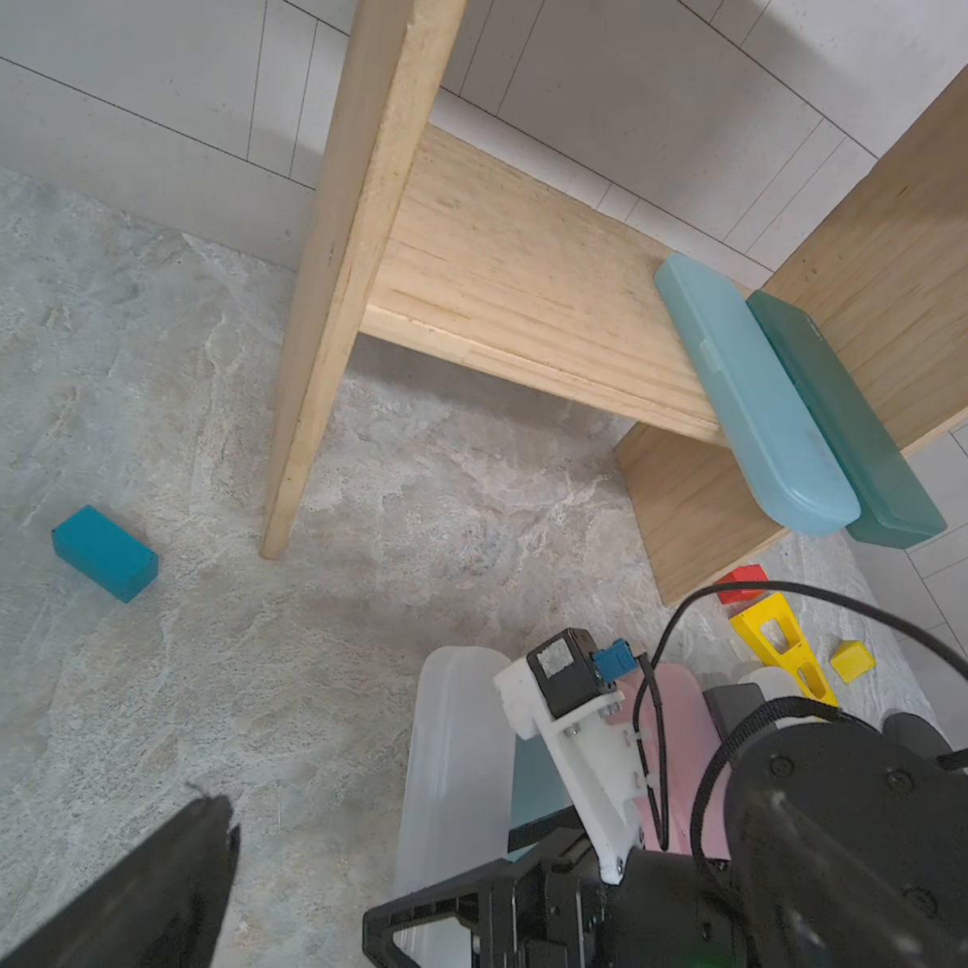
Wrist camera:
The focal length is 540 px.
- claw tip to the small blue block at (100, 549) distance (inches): 12.3
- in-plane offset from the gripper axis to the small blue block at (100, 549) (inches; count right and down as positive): -8.8, 2.8
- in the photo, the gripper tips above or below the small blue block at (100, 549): below
